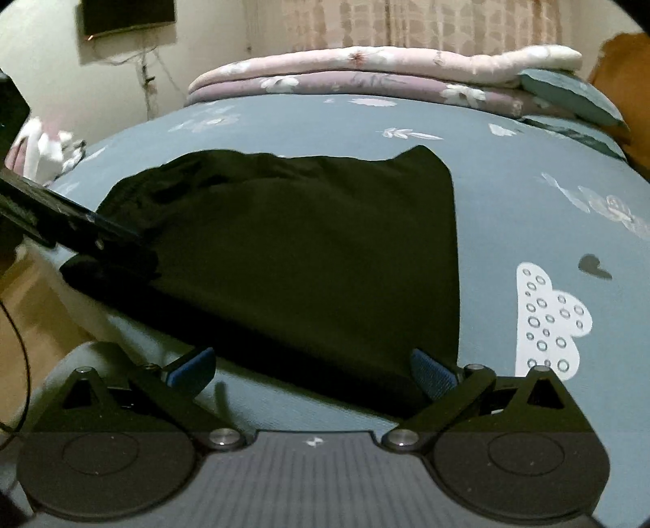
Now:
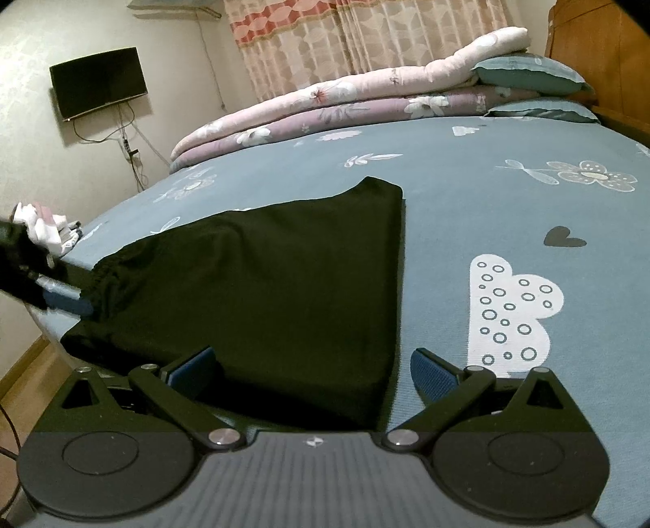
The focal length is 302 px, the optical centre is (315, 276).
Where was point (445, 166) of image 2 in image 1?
[487, 163]
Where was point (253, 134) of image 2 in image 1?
[280, 82]
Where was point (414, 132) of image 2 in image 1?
[451, 118]
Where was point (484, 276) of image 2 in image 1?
[528, 284]
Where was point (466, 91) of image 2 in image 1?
[504, 92]
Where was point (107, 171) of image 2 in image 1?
[119, 94]
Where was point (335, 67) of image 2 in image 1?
[372, 34]
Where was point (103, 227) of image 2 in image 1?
[110, 150]
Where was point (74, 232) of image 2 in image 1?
[77, 152]
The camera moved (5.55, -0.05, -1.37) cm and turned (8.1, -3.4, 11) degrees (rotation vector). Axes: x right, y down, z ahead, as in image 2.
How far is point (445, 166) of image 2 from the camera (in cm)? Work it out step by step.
In image 1: (487, 163)
Lens distortion: too large to triangulate
Depth by eye ≈ 41.1 cm
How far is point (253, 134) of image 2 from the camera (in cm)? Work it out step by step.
In image 1: (280, 82)
Lens distortion: too large to triangulate
Depth by eye ≈ 126.7 cm
